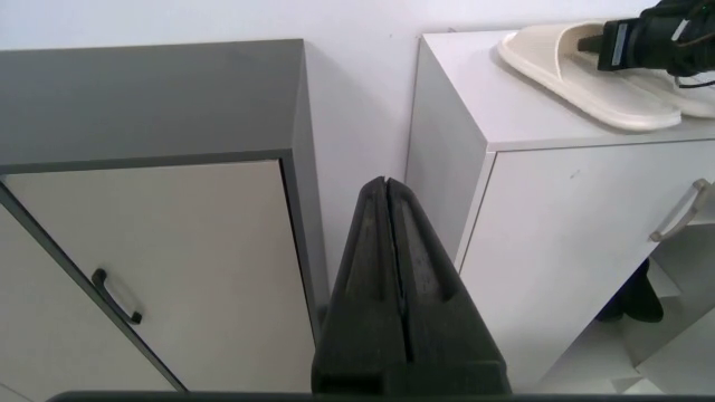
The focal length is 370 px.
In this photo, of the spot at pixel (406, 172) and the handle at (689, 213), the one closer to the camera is the handle at (689, 213).
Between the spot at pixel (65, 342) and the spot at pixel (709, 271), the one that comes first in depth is the spot at pixel (65, 342).
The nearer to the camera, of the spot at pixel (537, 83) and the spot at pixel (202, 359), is the spot at pixel (537, 83).
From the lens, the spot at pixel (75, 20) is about 46.4 centimetres away.
